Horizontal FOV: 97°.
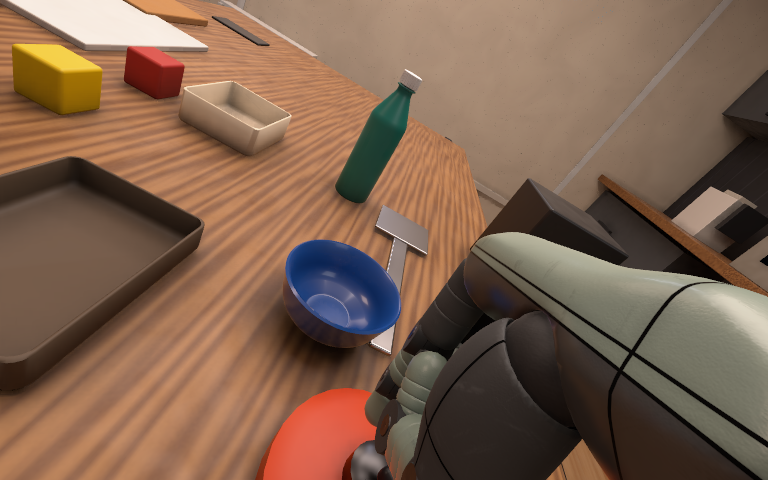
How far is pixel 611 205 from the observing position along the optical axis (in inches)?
101.79

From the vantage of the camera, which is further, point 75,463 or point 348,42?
point 348,42

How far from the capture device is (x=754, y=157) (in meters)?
2.310

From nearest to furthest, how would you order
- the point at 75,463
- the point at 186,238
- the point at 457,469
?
the point at 457,469, the point at 75,463, the point at 186,238

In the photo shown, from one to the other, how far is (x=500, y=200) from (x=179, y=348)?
9.461 feet

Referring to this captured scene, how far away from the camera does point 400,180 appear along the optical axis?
2.366 feet

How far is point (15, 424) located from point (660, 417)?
26.1 centimetres

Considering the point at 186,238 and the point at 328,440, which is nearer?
the point at 328,440

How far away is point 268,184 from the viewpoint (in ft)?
1.482

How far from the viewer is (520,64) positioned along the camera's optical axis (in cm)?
240.1

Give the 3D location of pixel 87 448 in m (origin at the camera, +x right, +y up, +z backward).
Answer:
(-0.152, -0.107, -0.174)

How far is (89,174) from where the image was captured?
0.946 feet

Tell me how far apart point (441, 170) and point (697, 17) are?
8.206 ft

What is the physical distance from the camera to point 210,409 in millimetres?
215

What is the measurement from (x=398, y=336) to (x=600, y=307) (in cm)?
29.3

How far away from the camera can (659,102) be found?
2.400m

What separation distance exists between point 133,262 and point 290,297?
0.125 metres

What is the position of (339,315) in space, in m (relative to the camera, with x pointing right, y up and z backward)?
(-0.042, -0.072, -0.323)

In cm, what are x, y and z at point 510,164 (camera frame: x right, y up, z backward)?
(102.2, 61.0, -274.0)

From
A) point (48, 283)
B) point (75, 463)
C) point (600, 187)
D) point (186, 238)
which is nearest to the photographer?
point (75, 463)

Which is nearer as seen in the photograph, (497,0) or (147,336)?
(147,336)

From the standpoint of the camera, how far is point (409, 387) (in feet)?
0.473

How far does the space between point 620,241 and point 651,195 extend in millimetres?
739
